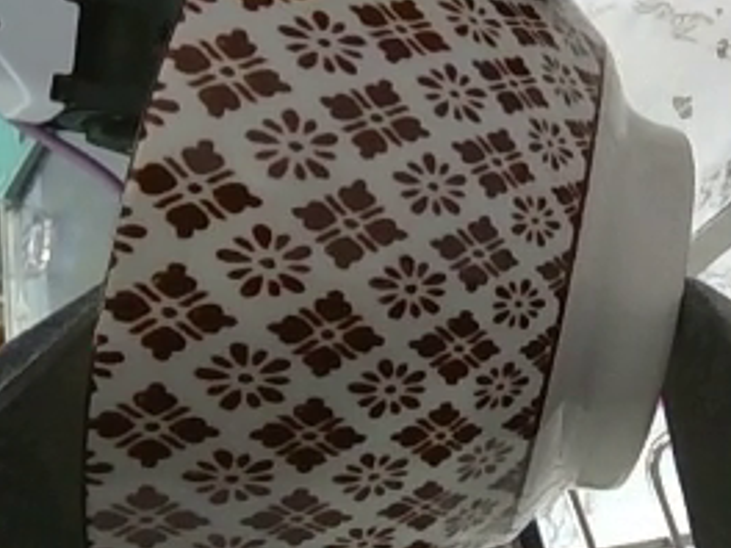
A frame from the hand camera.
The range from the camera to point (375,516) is twelve centimetres.
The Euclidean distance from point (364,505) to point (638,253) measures four centimetres.
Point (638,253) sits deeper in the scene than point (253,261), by two centimetres.
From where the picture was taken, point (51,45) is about forty-nine centimetres away.
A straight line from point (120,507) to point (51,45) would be forty-one centimetres long.
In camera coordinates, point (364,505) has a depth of twelve centimetres.
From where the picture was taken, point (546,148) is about twelve centimetres away.
